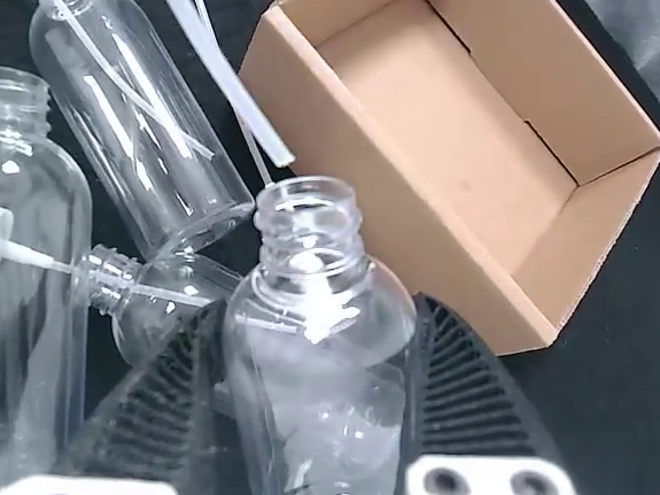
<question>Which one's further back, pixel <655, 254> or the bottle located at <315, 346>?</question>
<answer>pixel <655, 254></answer>
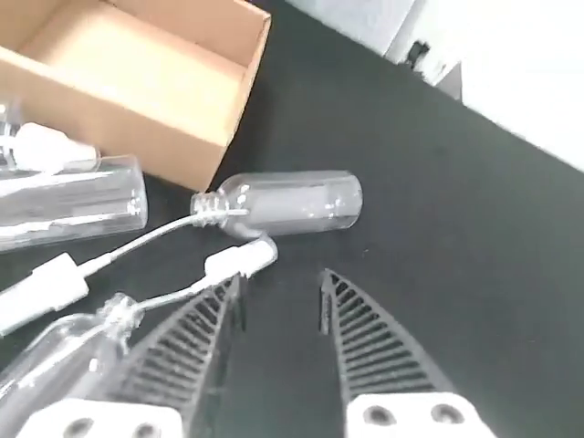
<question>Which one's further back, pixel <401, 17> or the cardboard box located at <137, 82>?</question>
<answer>pixel <401, 17></answer>
